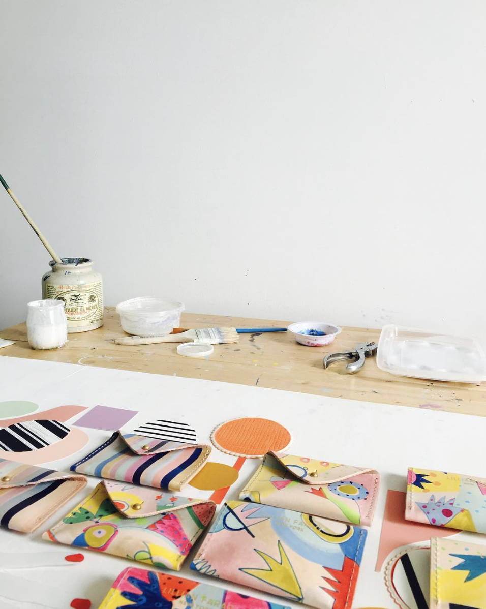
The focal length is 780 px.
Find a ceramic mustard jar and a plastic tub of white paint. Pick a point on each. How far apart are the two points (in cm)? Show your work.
Ceramic mustard jar: pixel (76, 292), depth ≈ 114.0 cm
Plastic tub of white paint: pixel (150, 315), depth ≈ 113.2 cm
Gap in the image plane ≈ 11.4 cm
Depth gap = 114.0 − 113.2 = 0.8 cm
Straight-line distance = √(gap in the image plane² + depth gap²) = √(11.4² + 0.8²) = 11.4 cm
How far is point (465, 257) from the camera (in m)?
1.184
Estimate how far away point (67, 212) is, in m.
1.387
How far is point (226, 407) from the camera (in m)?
0.907
